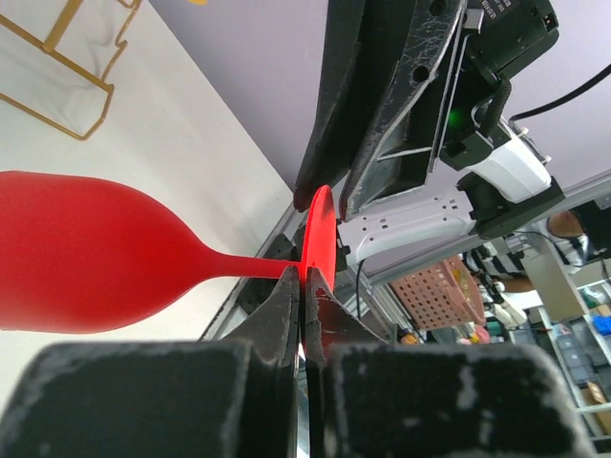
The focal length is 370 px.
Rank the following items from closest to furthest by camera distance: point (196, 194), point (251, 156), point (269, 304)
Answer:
point (269, 304) → point (196, 194) → point (251, 156)

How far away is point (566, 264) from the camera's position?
3.110ft

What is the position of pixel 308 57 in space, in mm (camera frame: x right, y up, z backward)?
(1, 343, -737)

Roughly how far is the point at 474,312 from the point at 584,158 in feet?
1.49

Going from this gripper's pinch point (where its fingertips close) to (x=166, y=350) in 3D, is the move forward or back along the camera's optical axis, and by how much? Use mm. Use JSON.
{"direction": "back", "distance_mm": 115}

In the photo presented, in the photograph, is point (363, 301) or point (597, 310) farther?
point (597, 310)

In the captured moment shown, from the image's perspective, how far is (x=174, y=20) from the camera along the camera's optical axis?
0.76 meters

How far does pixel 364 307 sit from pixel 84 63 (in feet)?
2.36

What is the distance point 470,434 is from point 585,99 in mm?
801

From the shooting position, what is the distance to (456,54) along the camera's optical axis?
0.660 ft

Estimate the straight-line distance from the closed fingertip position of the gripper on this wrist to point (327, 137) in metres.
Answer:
0.07

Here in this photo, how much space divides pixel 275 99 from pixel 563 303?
2.846 ft

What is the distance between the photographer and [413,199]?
55.7 cm

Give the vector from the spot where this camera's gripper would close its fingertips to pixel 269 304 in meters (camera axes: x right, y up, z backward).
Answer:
(-0.009, -0.002, 0.046)

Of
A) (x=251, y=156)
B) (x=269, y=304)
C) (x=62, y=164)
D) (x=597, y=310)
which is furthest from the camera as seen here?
(x=597, y=310)

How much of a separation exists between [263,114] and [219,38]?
6.82 inches

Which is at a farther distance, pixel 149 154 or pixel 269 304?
pixel 149 154

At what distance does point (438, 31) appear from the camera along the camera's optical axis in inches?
6.78

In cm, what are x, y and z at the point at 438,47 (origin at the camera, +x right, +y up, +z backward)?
(6.1, 8.6, -17.3)

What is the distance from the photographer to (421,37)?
17.5 cm

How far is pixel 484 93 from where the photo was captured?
11.20 inches

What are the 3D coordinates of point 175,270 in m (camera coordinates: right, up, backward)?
(-0.058, -0.018, -0.162)

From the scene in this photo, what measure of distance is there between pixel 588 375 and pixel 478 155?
3.89m

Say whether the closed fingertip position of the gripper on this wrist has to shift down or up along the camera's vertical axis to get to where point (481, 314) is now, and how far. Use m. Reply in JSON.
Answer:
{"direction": "down", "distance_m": 0.216}

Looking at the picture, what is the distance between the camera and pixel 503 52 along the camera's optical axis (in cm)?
24.9

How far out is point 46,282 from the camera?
5.83 inches

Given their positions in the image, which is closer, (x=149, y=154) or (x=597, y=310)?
(x=149, y=154)
